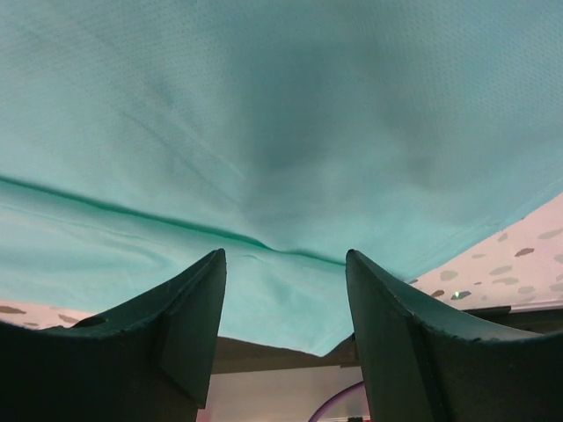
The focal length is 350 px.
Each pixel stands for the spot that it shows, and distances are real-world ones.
Measure how far the spot at pixel (456,257) and the spot at pixel (510,141) are from each other. 9.6 cm
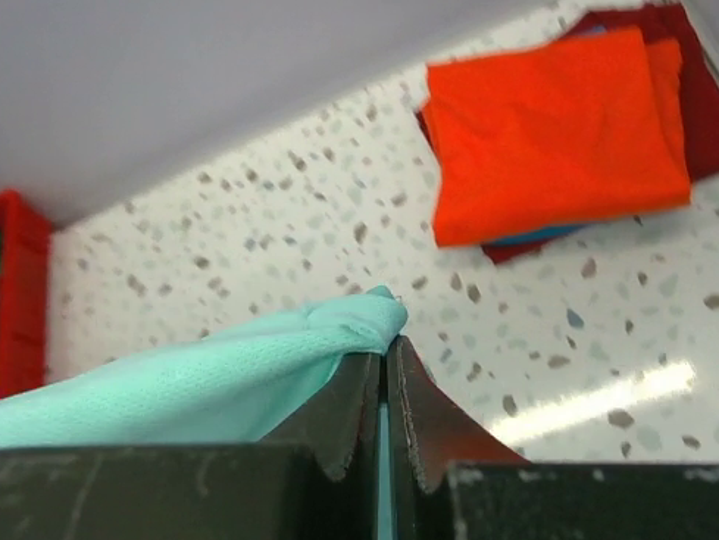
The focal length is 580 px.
Measure how far the spot at pixel (700,9) and the spot at pixel (375,364) are from each other. 71.2 cm
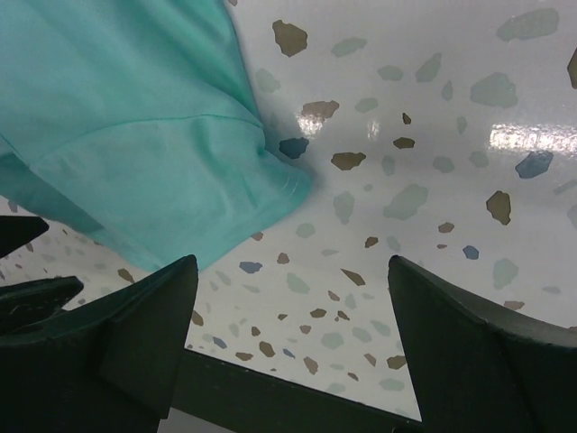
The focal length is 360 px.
Measure how far the spot at pixel (96,65) and the spot at pixel (245,152) are from each other. 9.4 cm
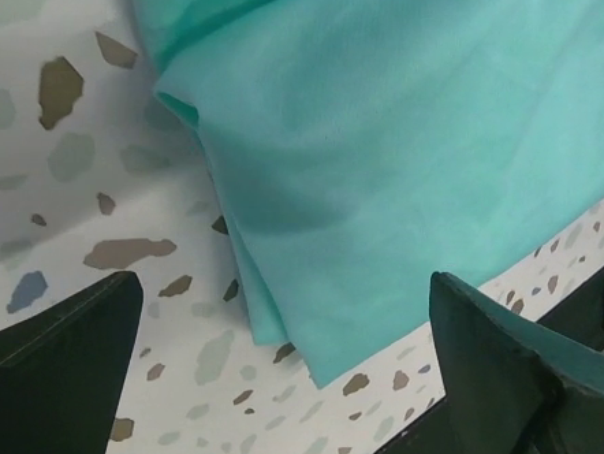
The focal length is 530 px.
Measure how far the spot at pixel (283,339) and the spot at pixel (108,352) are from each other. 10.5 cm
